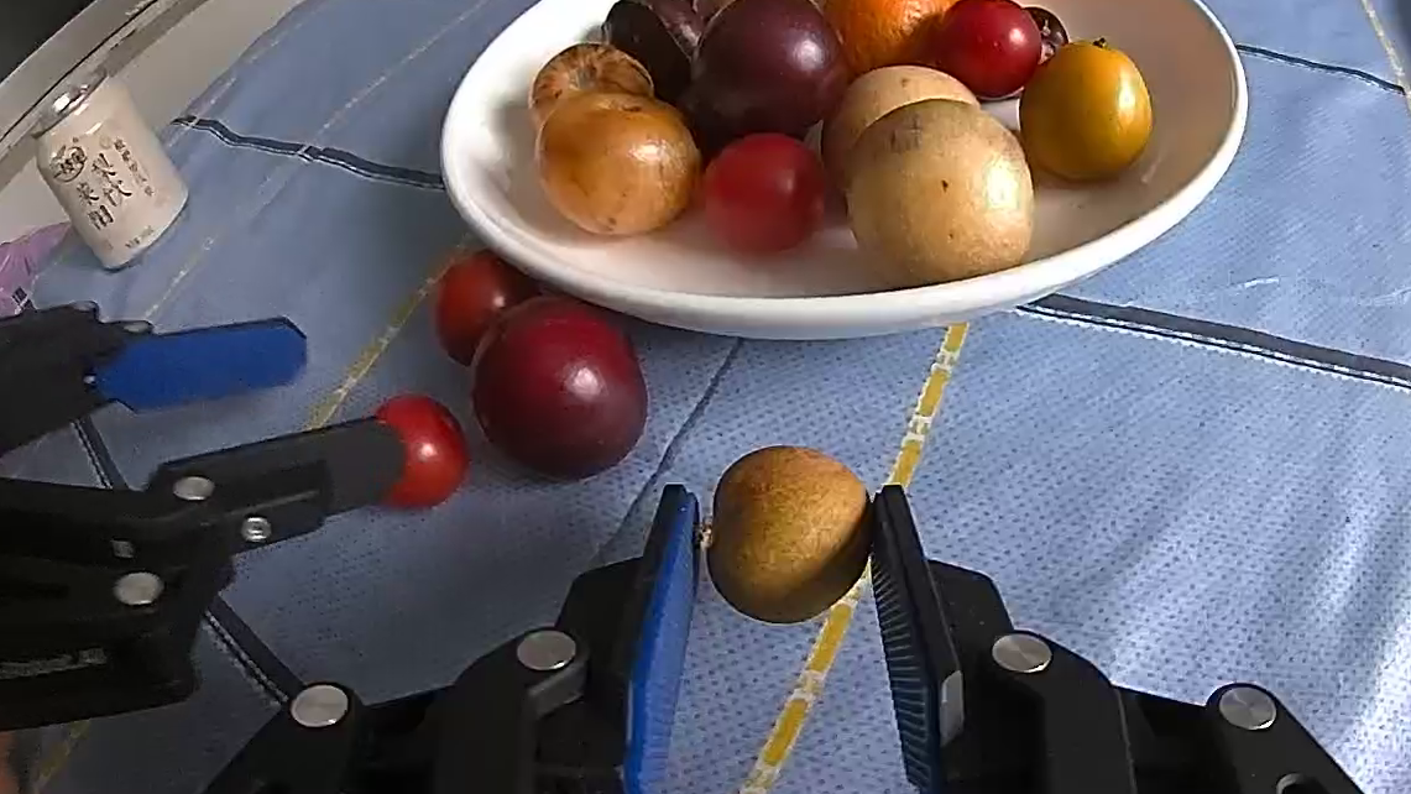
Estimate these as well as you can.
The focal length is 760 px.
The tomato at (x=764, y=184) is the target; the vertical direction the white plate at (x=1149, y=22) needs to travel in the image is down.
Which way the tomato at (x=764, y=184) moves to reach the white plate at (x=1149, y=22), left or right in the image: right.
